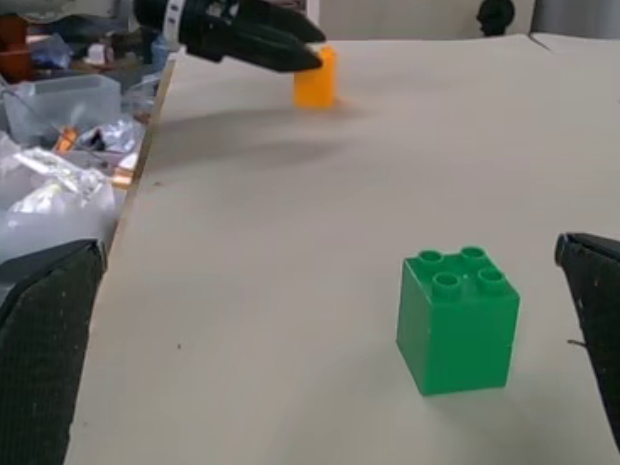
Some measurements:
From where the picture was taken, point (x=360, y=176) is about 0.395 m away.
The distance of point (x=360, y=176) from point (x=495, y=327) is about 0.187 m.
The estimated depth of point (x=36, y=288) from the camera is 0.078 m.
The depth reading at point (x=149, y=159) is 0.411 m.
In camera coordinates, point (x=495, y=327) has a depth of 0.222 m.
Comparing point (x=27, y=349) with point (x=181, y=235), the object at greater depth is point (x=181, y=235).
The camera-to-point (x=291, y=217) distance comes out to 0.347 m.
